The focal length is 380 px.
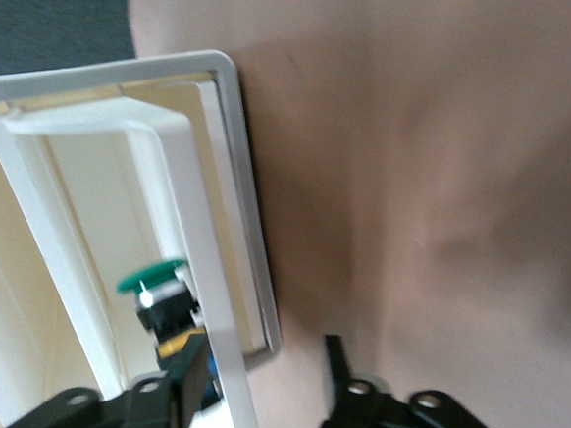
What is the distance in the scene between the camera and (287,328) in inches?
13.63

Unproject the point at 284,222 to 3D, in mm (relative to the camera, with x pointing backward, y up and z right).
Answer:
(-290, -6, -1)

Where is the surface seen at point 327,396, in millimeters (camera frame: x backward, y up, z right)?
(-142, -69, 16)

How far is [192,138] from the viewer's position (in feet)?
0.439

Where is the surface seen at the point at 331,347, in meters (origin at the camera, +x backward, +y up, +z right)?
(-0.147, -0.052, 0.018)

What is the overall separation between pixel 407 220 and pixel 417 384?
9.0cm

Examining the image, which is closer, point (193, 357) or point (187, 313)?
point (193, 357)

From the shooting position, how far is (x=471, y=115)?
0.417 feet

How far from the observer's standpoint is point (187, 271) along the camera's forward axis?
0.695 ft

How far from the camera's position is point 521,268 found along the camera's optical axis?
125 mm

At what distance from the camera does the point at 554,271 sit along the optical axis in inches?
4.53

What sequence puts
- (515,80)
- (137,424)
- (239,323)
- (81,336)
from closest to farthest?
(137,424) → (515,80) → (81,336) → (239,323)

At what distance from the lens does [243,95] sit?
0.294 metres

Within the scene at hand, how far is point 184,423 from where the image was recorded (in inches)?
4.88

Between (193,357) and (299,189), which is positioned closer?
(193,357)

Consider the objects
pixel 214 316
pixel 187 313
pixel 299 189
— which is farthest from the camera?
pixel 299 189

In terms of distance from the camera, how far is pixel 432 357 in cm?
17.7

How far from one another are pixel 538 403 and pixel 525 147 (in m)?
0.091

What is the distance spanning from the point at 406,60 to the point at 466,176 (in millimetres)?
50

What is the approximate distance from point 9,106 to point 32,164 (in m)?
0.037

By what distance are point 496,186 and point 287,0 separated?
149 millimetres

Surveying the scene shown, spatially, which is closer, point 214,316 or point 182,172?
point 182,172

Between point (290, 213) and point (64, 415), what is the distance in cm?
19.5
